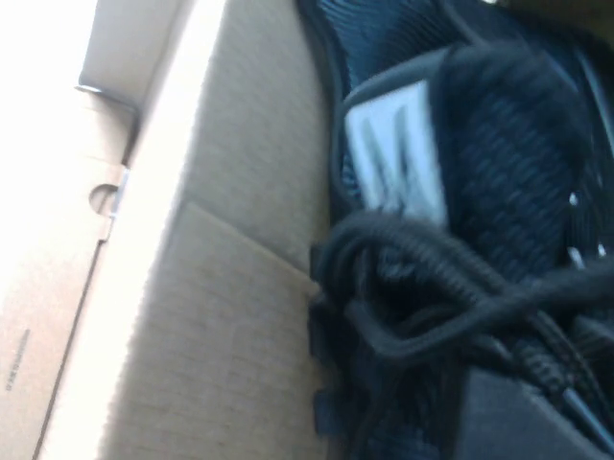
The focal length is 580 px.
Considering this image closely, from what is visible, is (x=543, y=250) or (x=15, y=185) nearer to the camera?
(x=543, y=250)

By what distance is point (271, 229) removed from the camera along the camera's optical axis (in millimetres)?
165

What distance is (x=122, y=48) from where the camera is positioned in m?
0.30

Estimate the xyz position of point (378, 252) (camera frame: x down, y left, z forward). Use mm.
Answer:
(2, -18, 138)

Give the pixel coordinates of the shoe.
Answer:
(518, 163)

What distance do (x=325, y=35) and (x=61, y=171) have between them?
191 millimetres

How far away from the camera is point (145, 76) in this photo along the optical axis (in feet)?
1.03

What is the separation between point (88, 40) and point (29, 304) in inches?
5.45

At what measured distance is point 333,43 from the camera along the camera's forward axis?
18.7 cm

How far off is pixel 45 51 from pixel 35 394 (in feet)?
0.71

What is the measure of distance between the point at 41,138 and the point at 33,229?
57 millimetres

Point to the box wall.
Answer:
(222,317)

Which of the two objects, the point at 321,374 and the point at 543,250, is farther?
the point at 321,374

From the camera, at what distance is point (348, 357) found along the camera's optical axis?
0.15 m

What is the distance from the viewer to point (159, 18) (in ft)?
0.89

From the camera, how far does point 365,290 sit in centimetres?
13.9

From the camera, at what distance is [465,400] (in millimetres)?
82

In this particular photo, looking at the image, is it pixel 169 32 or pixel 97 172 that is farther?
pixel 97 172

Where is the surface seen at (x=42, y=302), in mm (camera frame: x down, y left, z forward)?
(30, 132, 296)
